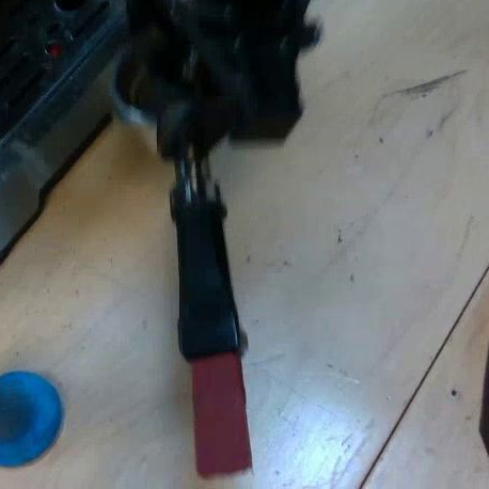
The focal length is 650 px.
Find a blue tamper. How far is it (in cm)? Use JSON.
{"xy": [17, 411], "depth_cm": 32.0}
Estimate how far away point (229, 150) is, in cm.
43.0
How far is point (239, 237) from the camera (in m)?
0.402
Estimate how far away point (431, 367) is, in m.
0.362
